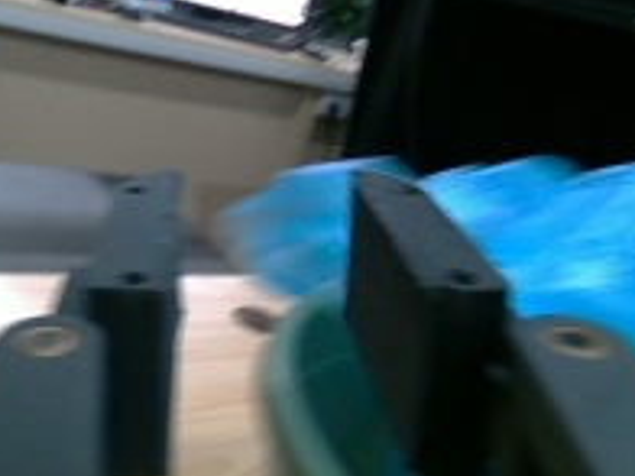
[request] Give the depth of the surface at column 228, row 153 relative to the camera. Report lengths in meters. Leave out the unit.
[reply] 2.04
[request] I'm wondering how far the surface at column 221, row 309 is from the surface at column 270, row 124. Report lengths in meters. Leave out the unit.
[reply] 1.47
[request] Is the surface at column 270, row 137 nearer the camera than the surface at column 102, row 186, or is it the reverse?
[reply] surface at column 270, row 137
